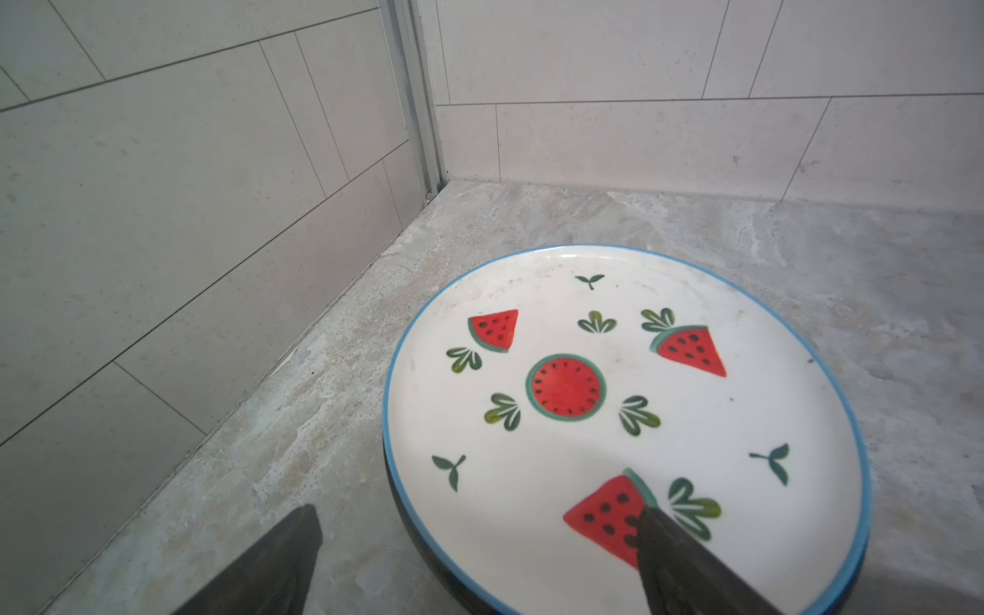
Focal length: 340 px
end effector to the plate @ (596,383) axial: 8.5 cm.
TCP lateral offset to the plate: Right: 6.5 cm.
